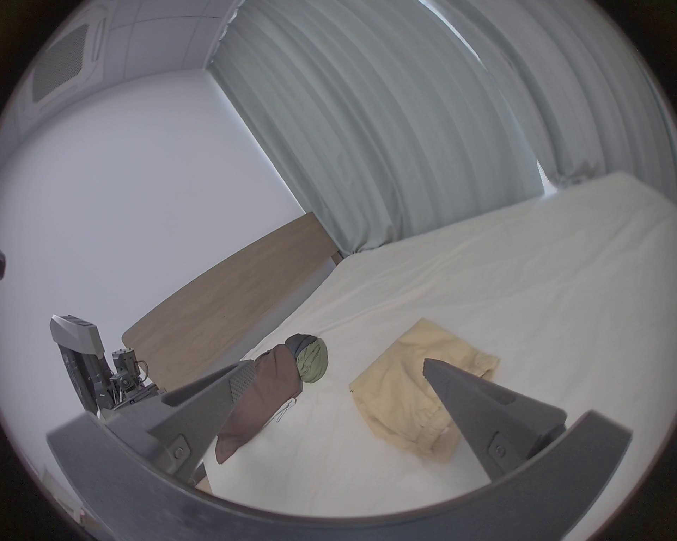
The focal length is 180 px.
depth at the spot at pixel (336, 255): 152.0 cm
the spot at pixel (365, 105) distance from the spot at pixel (221, 164): 103.8 cm
est. distance the spot at pixel (336, 255) to the spot at pixel (430, 227): 76.8 cm
straight-line distance the spot at pixel (465, 178) to the spot at pixel (415, 264): 56.3 cm
the spot at pixel (465, 178) depth: 77.2 cm
